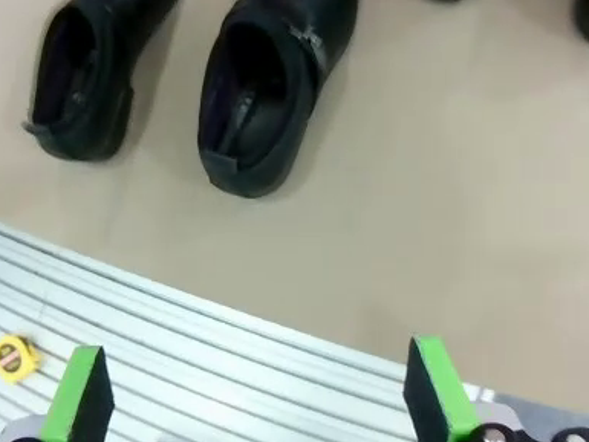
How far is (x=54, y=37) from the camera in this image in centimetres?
40.9

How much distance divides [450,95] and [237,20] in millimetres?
189

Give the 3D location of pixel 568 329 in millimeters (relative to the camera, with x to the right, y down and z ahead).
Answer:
(231, 92, 426)

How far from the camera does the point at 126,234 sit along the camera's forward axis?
48.3cm

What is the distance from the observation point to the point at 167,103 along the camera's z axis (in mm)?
481

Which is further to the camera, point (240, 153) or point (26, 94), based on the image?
point (26, 94)

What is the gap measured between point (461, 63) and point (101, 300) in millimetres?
472

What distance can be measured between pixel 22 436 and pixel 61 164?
17.69 inches

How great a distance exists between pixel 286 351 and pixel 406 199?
0.775 feet

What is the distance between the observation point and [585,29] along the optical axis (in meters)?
0.42

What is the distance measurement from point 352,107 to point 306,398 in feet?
1.04

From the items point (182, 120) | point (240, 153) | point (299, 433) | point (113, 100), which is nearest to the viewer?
point (240, 153)

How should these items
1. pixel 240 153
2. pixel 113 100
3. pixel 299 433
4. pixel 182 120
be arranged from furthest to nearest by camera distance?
1. pixel 299 433
2. pixel 182 120
3. pixel 113 100
4. pixel 240 153

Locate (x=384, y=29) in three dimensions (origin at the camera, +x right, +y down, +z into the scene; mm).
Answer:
(79, -162, 455)

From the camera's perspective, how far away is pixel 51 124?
0.41m

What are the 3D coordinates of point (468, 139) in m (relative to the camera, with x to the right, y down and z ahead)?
(0.145, -0.065, 0.442)

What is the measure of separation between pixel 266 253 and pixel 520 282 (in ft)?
0.70

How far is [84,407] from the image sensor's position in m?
0.11

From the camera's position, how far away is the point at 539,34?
43.4 cm

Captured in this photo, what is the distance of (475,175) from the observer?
0.44 m

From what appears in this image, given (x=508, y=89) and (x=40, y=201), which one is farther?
(x=40, y=201)

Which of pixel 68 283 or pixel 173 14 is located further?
pixel 68 283

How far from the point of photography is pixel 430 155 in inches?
17.58
